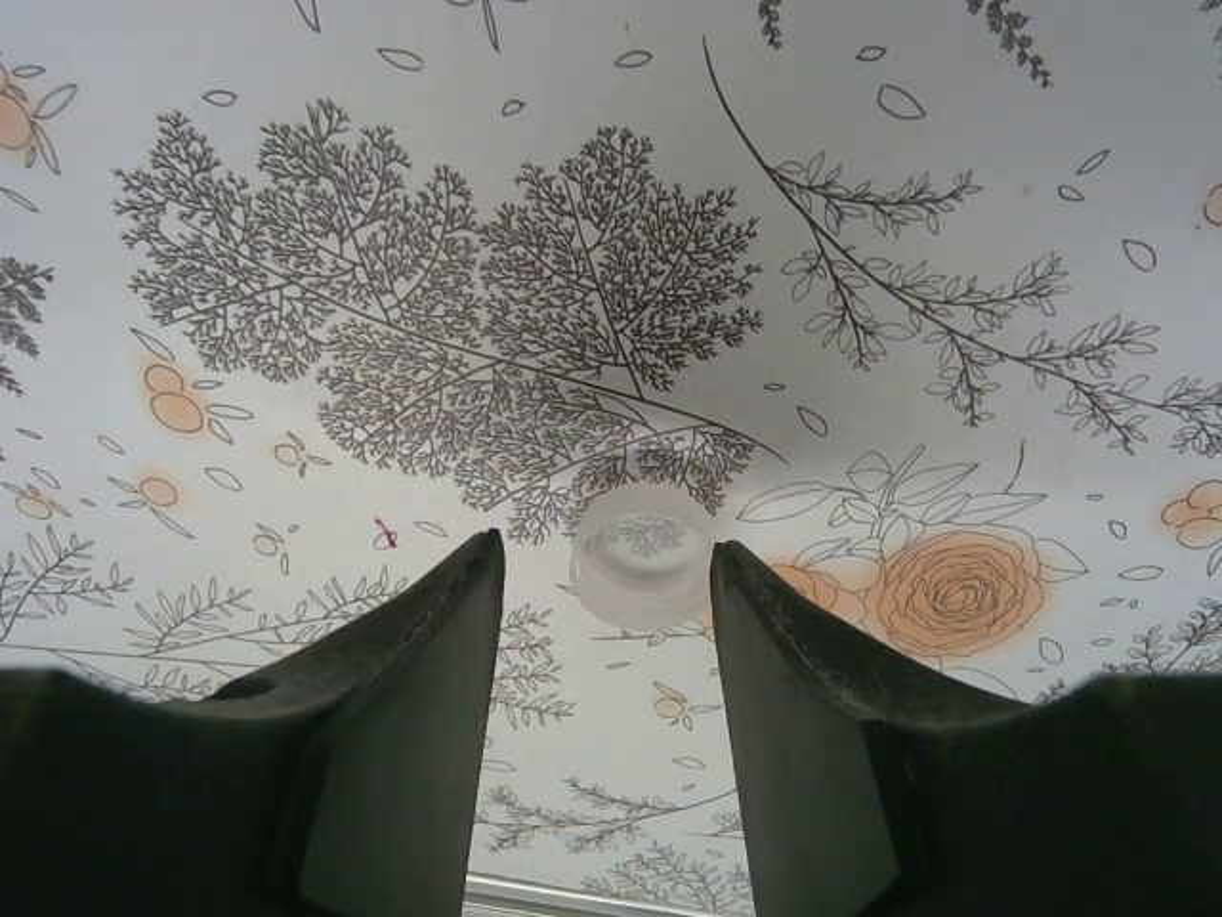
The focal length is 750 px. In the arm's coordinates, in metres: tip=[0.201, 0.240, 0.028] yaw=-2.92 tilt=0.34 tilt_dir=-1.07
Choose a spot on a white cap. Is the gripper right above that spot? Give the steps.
White cap: at (644, 549)
Where the gripper would land: (614, 506)
Error right in the image ≈ 0.007 m
Error up in the image ≈ -0.011 m
Image right, in the arm's axes = (cos(yaw), sin(yaw)) = (cos(-2.92), sin(-2.92)) = (-0.976, -0.220)
Image up, in the arm's axes = (-sin(yaw), cos(yaw)) = (0.220, -0.976)
Move = error right · image right + error up · image up = 0.007 · (-0.976, -0.220) + (-0.011) · (0.220, -0.976) = (-0.009, 0.009) m
New position = tip + move = (0.201, 0.240) + (-0.009, 0.009) = (0.192, 0.249) m
Length of the move = √((-0.009)² + 0.009²) = 0.013 m
Lined up (within 0.02 m)? 0.013 < 0.02, so yes
